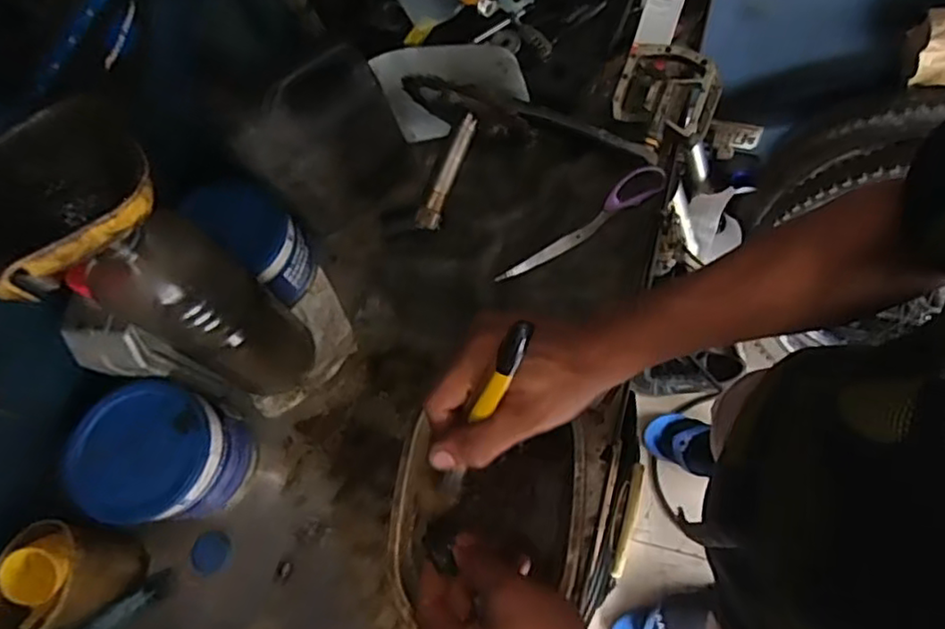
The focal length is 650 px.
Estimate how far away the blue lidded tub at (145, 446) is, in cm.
54.0
